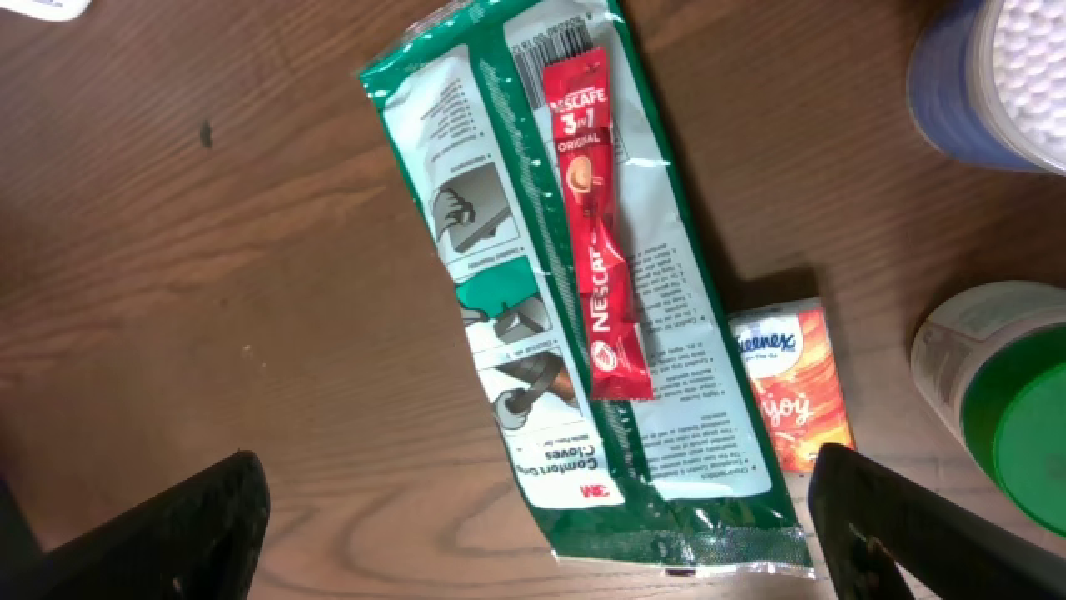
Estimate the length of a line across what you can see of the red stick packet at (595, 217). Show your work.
True size ≈ 15.2 cm
Edge pixels: (574, 59), (620, 399)
Apparent size = sqrt((620 - 574)^2 + (399 - 59)^2) = 343 px
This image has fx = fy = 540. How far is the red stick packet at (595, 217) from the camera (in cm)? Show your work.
Distance from the camera = focal length * true size / apparent size = 540 * 15.2 / 343 = 23.9 cm
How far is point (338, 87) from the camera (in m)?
0.306
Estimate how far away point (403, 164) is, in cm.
28.9
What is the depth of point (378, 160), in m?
0.308
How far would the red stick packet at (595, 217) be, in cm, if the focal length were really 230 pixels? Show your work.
Distance from the camera = focal length * true size / apparent size = 230 * 15.2 / 343 = 10.2 cm
